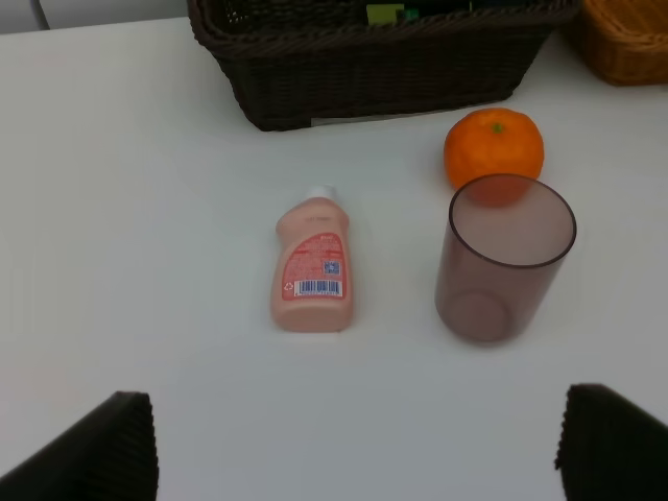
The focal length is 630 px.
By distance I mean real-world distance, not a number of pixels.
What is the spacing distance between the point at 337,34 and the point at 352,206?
0.407 ft

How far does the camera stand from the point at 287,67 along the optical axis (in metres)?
0.472

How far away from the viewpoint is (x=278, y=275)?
416 millimetres

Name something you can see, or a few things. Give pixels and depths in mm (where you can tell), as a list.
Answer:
- cup [510,260]
- mandarin [493,145]: 458 mm

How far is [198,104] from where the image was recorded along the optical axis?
0.550 metres

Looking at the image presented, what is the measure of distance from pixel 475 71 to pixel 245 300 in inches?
10.43

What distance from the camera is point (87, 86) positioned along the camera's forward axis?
561mm

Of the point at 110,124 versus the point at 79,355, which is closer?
the point at 79,355

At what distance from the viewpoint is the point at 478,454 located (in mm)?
371

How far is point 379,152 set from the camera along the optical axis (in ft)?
1.706

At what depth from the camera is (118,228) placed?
0.467 metres

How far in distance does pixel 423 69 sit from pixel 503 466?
302mm

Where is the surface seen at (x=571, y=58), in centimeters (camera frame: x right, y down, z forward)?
(21.7, -18.4, 60.0)

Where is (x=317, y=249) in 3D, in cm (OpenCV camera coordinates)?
(-1.5, -0.3, 42.3)

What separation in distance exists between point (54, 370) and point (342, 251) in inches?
7.73

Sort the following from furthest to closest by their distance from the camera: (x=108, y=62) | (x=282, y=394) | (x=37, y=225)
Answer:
1. (x=108, y=62)
2. (x=37, y=225)
3. (x=282, y=394)

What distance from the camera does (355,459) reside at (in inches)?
14.47

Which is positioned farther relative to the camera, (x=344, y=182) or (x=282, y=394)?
(x=344, y=182)
